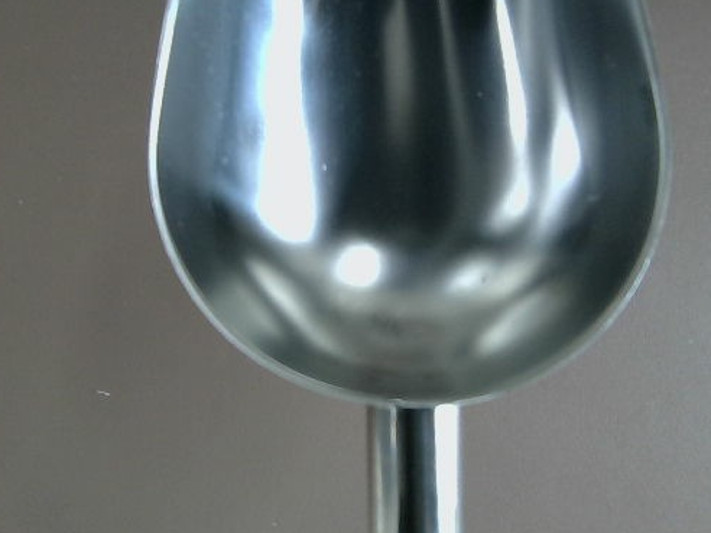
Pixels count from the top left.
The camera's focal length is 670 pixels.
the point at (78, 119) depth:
29.3 cm
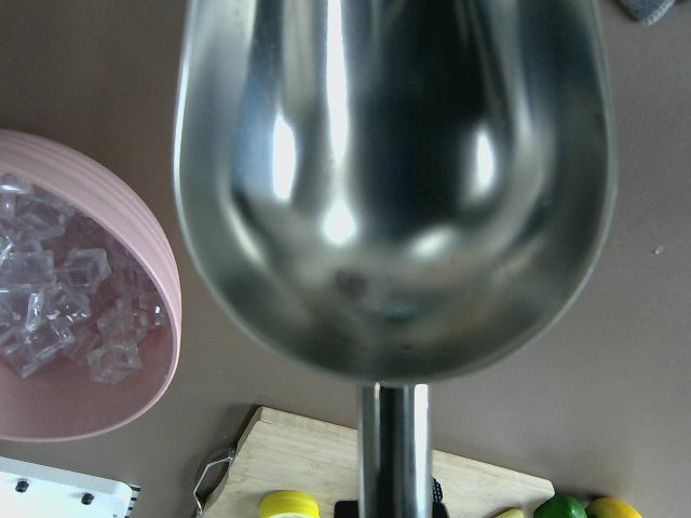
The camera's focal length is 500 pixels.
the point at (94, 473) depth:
49.5 cm
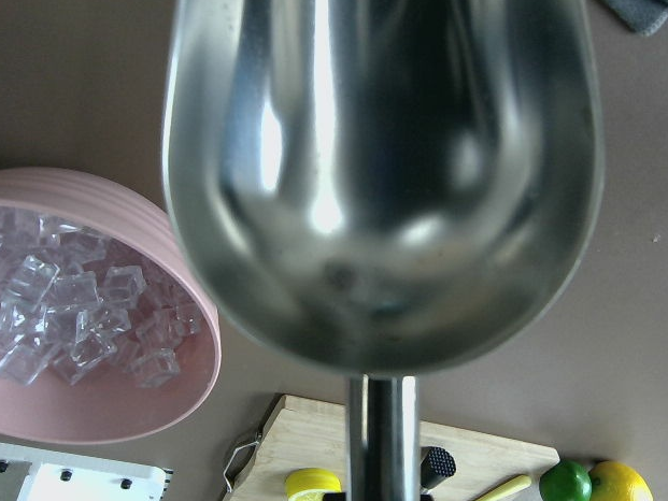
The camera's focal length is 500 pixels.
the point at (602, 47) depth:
29.3 cm
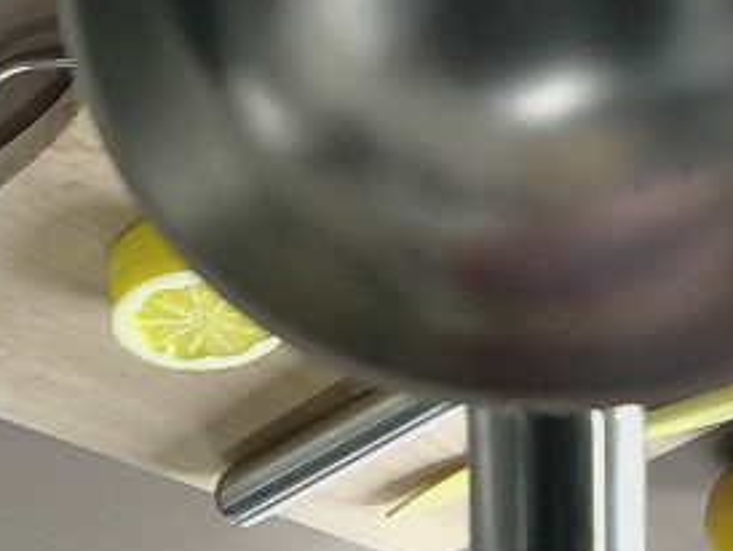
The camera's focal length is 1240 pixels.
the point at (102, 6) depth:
11.6 cm
